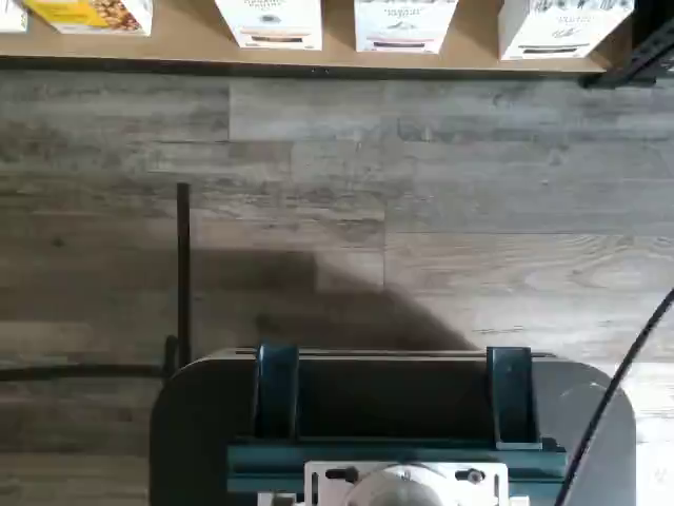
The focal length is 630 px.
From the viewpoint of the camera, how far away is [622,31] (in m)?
0.91

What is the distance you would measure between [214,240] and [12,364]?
1.218ft

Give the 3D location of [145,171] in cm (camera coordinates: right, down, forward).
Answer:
(-31.5, -14.6, 100.3)

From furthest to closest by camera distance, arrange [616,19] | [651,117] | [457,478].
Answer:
[651,117]
[616,19]
[457,478]

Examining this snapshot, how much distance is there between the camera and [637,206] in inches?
38.75

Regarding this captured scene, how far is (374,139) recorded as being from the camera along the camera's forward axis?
0.99 m

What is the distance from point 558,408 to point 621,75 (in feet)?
1.71

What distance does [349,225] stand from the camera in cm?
99.3

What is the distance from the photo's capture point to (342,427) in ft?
2.15

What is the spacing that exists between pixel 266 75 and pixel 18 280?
506mm

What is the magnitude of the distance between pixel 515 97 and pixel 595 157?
0.15m

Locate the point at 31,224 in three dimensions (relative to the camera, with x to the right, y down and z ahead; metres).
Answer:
(-0.496, -0.064, 1.006)

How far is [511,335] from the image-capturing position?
98.5cm

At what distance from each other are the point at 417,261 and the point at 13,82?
2.287 ft

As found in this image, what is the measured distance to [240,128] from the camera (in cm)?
100.0

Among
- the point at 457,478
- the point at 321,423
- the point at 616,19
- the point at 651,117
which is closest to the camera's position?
the point at 457,478

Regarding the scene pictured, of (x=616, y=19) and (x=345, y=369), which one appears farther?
(x=616, y=19)

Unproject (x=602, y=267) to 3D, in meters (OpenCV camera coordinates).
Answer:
(0.396, 0.004, 0.985)

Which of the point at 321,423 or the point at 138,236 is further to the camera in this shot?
the point at 138,236

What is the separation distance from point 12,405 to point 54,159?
0.39 meters

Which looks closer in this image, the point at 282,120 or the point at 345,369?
the point at 345,369

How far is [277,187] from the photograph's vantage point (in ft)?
3.27

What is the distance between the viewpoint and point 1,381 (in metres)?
1.00
